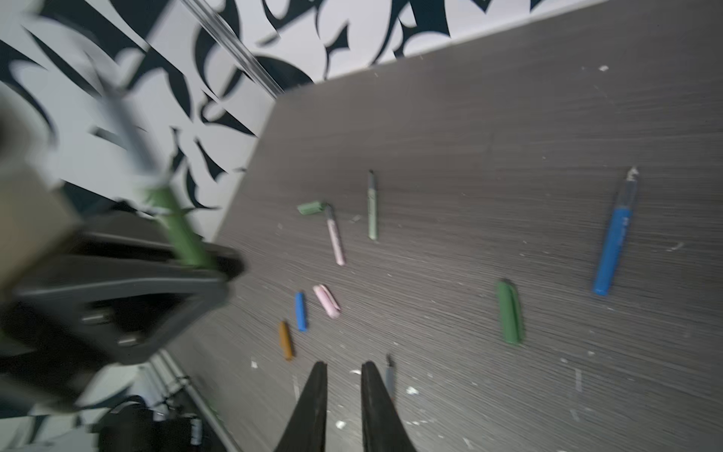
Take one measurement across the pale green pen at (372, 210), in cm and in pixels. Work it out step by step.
Real size ≈ 11.7 cm
Edges: (372, 170), (373, 240)
Apparent size = sqrt((373 - 372)^2 + (240 - 170)^2) = 70 px
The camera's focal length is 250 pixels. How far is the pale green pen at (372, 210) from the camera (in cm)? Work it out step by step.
Distance = focal length * real size / apparent size = 250 * 11.7 / 70 = 41.8 cm
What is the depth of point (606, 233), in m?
0.245
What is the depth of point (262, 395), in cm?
40.4
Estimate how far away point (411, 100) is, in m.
0.453
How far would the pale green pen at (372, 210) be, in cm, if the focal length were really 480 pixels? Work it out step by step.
Distance = focal length * real size / apparent size = 480 * 11.7 / 70 = 80.2 cm
